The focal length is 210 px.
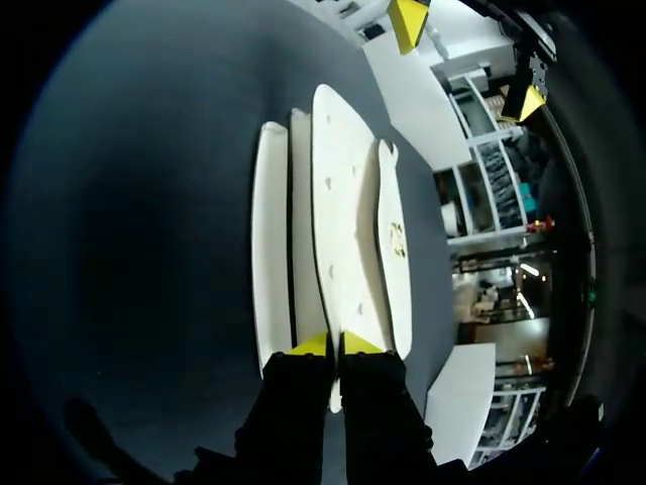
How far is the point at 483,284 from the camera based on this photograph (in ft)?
9.060

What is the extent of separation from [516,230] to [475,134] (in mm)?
1413

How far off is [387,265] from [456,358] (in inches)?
21.33

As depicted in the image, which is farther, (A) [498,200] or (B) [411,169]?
(A) [498,200]

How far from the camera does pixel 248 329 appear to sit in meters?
0.122

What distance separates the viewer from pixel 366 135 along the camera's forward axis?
0.545 ft

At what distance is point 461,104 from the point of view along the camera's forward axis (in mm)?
2241

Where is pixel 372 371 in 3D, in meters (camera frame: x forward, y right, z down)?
(0.068, 0.014, 0.043)

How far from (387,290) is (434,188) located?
56.8 cm

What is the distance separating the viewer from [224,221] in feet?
0.398

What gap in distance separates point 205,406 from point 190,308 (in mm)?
63

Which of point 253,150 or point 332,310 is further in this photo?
point 253,150

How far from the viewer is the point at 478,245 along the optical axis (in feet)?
6.976

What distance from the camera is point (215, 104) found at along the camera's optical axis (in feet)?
0.383

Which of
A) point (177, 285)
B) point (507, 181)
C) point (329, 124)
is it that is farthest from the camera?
point (507, 181)

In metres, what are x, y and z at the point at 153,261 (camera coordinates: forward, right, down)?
(0.084, -0.096, 0.005)

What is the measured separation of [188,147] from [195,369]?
136 millimetres

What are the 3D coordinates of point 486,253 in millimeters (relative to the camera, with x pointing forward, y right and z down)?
(2039, 1762, 19)

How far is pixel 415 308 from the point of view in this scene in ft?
1.073

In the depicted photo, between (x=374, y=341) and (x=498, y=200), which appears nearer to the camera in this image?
(x=374, y=341)

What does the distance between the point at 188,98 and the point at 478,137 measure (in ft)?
9.763

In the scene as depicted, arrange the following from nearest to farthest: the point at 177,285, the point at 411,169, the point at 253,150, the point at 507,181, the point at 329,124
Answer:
the point at 177,285
the point at 329,124
the point at 253,150
the point at 411,169
the point at 507,181

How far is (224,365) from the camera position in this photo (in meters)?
0.104
